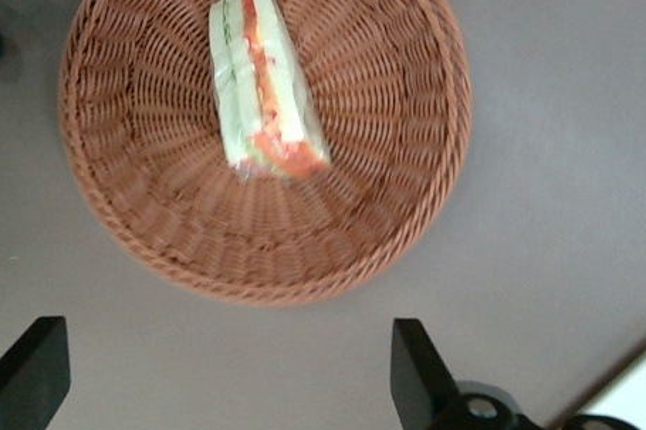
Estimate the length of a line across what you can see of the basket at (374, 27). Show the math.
True size ≈ 28.9 cm
Edges: (60, 100), (469, 100)
Size in the image = 469 − 60 = 409 px
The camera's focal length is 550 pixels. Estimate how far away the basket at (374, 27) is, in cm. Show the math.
Distance from the camera = focal length × true size / size in the image = 550 × 28.9 / 409 = 38.9 cm
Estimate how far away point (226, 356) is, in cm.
48.9
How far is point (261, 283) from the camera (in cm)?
41.8
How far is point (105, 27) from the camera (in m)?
0.395
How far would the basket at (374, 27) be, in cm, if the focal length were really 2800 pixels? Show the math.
Distance from the camera = focal length × true size / size in the image = 2800 × 28.9 / 409 = 197.8 cm
